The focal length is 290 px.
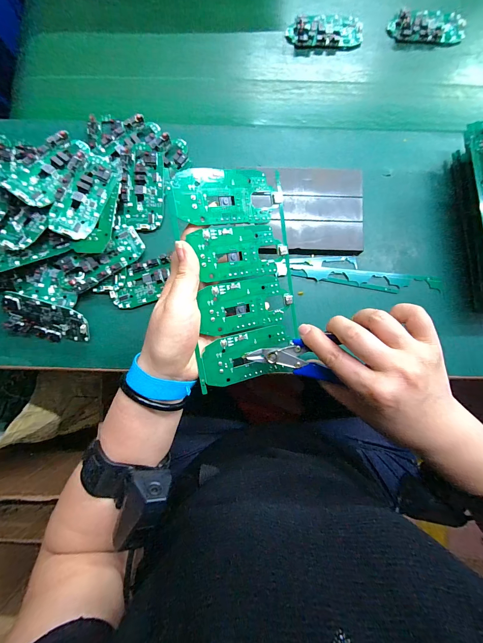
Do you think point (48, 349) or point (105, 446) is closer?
point (105, 446)

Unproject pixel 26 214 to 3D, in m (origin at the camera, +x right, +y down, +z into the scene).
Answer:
(-0.232, -0.115, 0.309)

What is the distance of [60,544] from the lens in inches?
9.85

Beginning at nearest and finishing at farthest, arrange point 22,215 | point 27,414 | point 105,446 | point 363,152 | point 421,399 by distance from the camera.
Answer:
1. point 421,399
2. point 105,446
3. point 22,215
4. point 363,152
5. point 27,414

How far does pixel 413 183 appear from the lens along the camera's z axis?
13.60 inches

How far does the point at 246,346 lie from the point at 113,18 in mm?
496

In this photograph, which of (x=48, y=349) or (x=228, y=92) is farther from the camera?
(x=228, y=92)

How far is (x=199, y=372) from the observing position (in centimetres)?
25.4

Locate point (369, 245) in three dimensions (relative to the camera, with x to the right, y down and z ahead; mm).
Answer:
(152, -91, 340)

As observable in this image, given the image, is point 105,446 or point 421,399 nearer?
point 421,399

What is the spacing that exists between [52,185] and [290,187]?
26.0cm

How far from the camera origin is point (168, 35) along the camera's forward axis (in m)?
0.407

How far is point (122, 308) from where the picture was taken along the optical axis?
12.87 inches

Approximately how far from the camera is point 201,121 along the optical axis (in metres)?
0.363

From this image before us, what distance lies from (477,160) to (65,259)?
448 mm

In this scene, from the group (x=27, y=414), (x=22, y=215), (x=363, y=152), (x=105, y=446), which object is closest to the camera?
(x=105, y=446)

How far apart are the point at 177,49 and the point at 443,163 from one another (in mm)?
389

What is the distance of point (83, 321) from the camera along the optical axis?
0.302 meters

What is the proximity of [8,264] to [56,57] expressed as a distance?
304 millimetres

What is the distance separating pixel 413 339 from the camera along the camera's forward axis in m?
0.215

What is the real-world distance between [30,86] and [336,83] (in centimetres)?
39.5

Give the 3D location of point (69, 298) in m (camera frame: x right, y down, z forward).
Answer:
(-0.191, -0.026, 0.319)

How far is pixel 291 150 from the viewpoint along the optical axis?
34.7 cm
